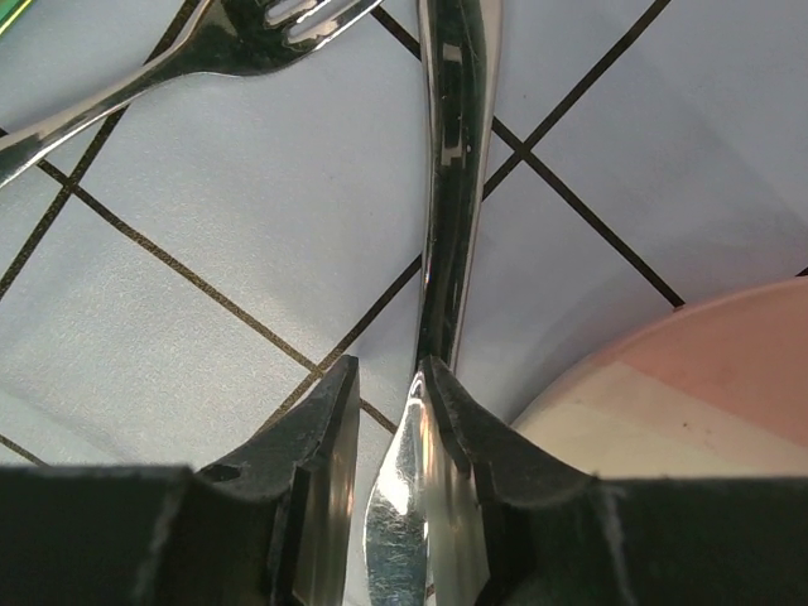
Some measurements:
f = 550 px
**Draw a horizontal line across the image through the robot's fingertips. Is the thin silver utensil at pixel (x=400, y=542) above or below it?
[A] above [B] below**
B

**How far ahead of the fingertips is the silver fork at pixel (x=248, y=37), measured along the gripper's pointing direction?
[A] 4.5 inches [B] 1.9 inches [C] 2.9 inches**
B

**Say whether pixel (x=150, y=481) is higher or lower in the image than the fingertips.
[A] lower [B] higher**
A

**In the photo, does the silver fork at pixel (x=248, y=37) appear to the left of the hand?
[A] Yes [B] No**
A

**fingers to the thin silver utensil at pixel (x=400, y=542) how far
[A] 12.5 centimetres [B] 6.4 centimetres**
B

